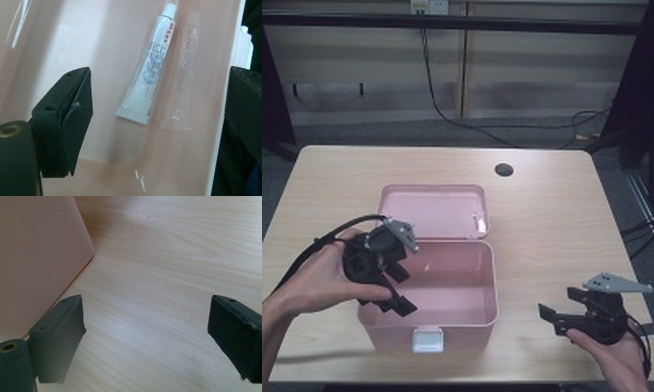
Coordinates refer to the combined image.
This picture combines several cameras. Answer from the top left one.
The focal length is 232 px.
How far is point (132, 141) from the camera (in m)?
0.24
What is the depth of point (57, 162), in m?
0.07
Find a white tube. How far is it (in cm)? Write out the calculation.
Pixel: (151, 65)
Edges: (130, 120), (174, 20)
Apparent size = √((174 - 130)² + (120 - 20)²) = 109 px
Actual size ≈ 11.6 cm
Distance from the camera = focal length × actual size / apparent size = 232 × 11.6 / 109 = 24.7 cm
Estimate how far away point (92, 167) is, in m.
0.23
